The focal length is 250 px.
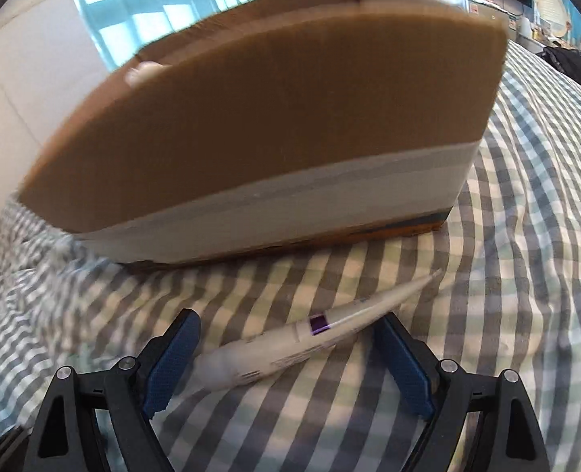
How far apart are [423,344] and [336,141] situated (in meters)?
0.079

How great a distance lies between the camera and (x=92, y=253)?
0.515 feet

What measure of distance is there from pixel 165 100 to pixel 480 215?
6.33 inches

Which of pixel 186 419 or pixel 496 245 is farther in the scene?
pixel 496 245

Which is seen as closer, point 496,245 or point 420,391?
point 420,391

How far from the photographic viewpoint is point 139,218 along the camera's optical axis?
0.291ft

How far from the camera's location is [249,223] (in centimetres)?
9.8

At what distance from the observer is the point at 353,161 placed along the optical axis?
73 millimetres

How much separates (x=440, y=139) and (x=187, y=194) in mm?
85

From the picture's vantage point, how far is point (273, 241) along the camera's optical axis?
112 mm

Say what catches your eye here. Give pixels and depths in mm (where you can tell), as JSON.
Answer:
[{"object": "purple band", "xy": [319, 323]}, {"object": "cardboard box", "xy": [273, 108], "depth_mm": 56}]

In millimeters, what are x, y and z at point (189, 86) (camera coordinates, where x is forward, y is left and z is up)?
(49, 24, 36)

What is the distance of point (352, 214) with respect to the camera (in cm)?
9.9

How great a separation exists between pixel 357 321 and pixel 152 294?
0.128 meters

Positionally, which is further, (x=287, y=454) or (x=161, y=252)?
(x=161, y=252)

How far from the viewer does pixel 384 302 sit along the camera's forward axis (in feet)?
0.318

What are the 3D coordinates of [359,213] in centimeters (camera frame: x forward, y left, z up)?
(9.9, -2.8, 0.9)

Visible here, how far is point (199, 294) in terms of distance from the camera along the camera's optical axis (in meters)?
0.134
